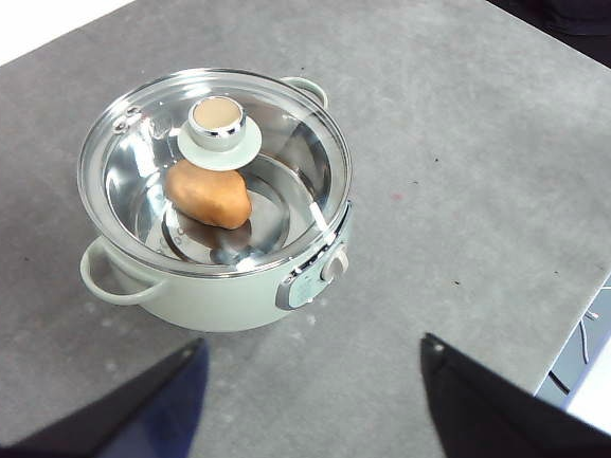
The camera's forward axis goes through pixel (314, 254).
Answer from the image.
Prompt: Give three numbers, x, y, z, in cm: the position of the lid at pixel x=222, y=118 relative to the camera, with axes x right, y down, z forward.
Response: -7.3, -10.9, 38.6

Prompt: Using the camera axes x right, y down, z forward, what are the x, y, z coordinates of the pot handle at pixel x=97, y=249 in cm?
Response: -18.0, -0.5, 40.2

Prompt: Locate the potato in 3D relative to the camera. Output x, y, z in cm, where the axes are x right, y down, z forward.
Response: -9.9, -5.6, 47.4

